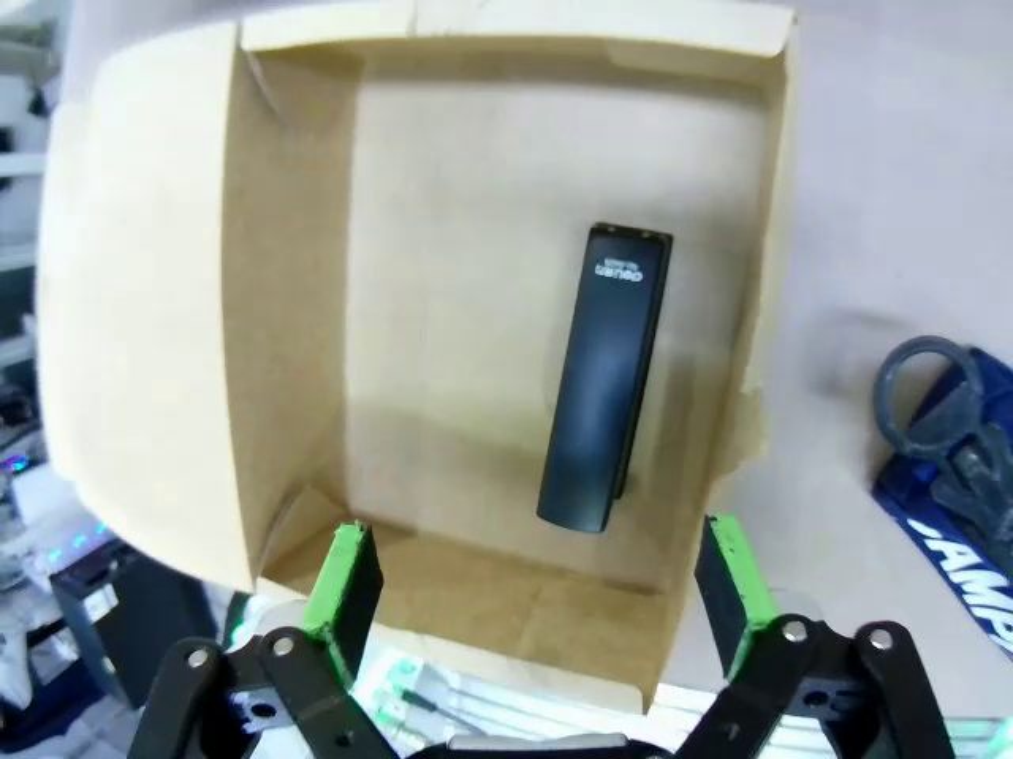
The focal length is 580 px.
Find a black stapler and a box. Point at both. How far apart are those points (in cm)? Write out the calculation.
Black stapler: pixel (605, 381), depth ≈ 21.0 cm
Box: pixel (293, 397), depth ≈ 24.8 cm
Gap across the image ≈ 13.2 cm
Depth gap = 24.8 - 21.0 = 3.8 cm
Straight-line distance = √(gap across the image² + depth gap²) = √(13.2² + 3.8²) = 13.7 cm
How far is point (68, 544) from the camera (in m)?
1.543
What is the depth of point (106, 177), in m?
0.204
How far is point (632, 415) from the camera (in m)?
0.213
